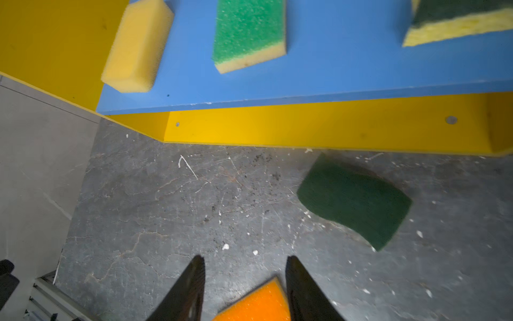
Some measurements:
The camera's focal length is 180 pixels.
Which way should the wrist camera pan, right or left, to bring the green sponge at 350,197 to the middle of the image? right
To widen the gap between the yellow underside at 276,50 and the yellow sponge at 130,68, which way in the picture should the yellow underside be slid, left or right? right
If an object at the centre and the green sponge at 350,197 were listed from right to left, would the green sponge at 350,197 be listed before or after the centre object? before
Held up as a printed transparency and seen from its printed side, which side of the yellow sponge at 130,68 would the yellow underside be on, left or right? right
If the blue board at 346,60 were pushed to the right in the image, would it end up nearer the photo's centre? no
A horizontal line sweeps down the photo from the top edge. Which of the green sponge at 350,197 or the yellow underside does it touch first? the yellow underside
